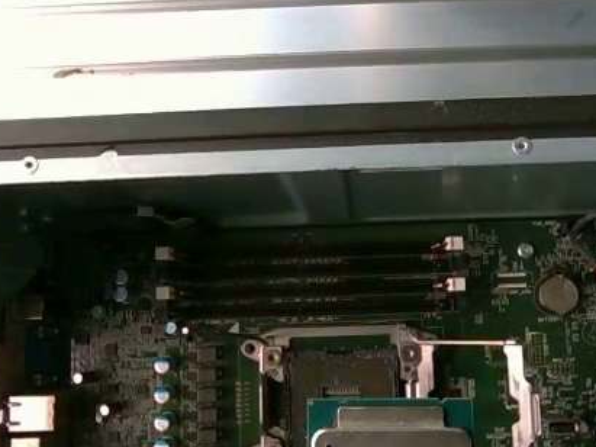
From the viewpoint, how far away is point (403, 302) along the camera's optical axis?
294 mm

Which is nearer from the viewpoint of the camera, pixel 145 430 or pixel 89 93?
pixel 145 430

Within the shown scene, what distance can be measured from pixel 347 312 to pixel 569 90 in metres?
0.18

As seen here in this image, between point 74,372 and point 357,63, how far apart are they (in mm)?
232

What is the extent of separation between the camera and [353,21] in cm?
34.3

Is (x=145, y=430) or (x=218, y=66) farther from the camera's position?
(x=218, y=66)

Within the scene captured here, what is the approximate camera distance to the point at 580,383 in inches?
10.96

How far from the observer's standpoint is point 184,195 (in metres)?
0.25

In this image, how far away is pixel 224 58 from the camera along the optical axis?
1.143ft

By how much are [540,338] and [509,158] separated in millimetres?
166

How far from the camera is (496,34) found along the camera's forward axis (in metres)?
0.33

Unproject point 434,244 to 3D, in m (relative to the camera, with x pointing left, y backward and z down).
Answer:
(-0.071, -0.295, 0.011)

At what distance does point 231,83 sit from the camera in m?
0.34

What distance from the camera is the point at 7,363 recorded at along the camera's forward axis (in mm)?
289

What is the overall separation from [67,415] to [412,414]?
0.21 meters

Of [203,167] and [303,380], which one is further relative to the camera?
[303,380]

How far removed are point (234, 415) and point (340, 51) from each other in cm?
21.3

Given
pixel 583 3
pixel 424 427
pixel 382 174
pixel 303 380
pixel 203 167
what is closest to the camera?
pixel 424 427

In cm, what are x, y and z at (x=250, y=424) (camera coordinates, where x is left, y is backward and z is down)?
(2.5, -29.6, 10.4)

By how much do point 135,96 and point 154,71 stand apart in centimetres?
1.9

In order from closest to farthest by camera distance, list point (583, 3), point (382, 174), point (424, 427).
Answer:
point (424, 427), point (382, 174), point (583, 3)

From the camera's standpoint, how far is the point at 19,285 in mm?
269

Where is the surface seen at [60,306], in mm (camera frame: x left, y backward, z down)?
(125, -312, 44)
